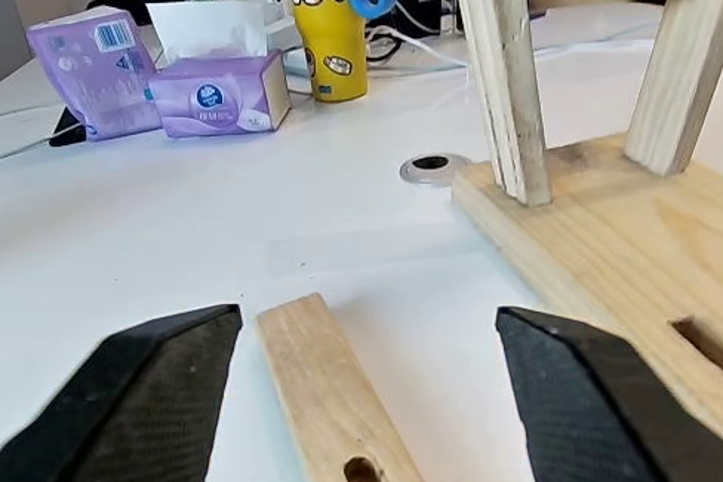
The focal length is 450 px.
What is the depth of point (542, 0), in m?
0.214
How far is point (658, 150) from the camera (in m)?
0.265
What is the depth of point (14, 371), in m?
0.222
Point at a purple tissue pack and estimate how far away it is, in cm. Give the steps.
Pixel: (92, 54)
Edge pixels: (59, 93), (147, 53)
Span in pixels = √((147 - 59)² + (93 - 53)²) = 97 px
Actual span ≈ 9.7 cm
Depth = focal length × actual span / span in pixels = 450 × 9.7 / 97 = 45.0 cm
